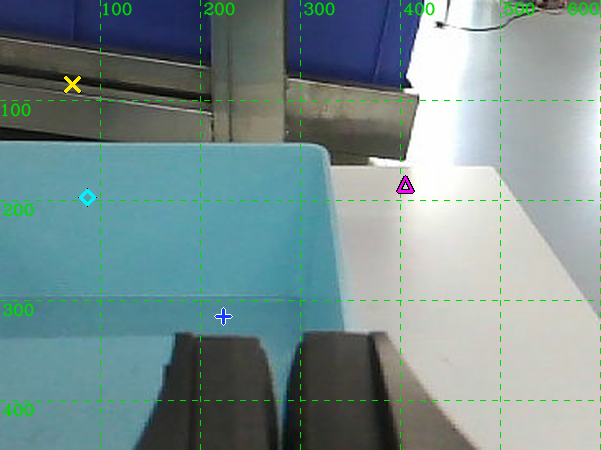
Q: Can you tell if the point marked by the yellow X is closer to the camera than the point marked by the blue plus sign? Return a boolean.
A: false
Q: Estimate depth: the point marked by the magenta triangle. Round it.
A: around 68 centimeters
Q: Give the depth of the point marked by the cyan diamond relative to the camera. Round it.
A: around 50 centimeters
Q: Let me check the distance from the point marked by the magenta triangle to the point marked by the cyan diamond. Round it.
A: around 29 centimeters
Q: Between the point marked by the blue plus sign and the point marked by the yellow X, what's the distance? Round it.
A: around 35 centimeters
